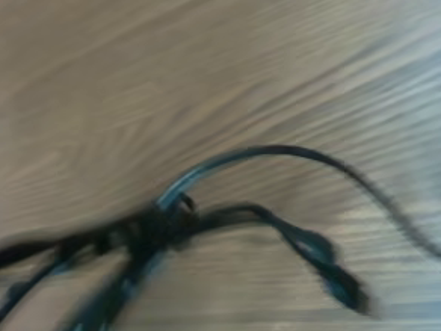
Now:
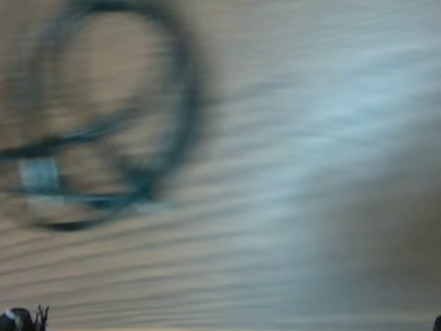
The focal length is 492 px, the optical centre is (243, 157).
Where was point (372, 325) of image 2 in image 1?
out of view
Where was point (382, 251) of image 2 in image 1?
out of view
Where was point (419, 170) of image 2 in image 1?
out of view
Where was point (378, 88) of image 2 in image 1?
out of view
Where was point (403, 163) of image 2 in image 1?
out of view
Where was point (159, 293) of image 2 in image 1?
out of view
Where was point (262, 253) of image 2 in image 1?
out of view
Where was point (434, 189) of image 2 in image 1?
out of view
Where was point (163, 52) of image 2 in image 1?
out of view
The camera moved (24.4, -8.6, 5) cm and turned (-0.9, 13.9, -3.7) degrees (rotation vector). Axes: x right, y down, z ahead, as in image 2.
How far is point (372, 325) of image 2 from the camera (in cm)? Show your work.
Same point in image 1: out of view, so can't triangulate
Estimated depth ≈ 23.0 cm
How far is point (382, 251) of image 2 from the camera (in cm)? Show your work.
Same point in image 1: out of view, so can't triangulate
Estimated depth ≈ 22.7 cm
